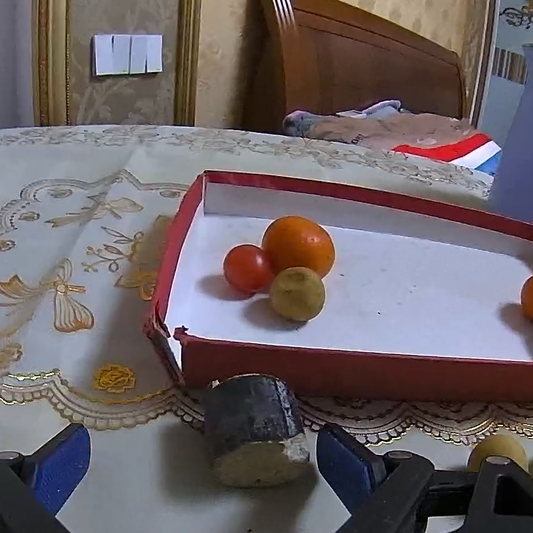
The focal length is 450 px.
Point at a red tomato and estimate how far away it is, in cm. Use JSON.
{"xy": [247, 267], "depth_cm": 24.2}
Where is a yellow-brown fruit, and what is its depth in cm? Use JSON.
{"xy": [298, 294], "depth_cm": 22.2}
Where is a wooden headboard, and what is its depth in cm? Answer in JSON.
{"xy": [353, 62], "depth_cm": 128.1}
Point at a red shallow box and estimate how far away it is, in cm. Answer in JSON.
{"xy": [387, 370], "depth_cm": 17.2}
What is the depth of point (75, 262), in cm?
26.3
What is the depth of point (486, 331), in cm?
24.0
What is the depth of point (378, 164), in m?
0.529
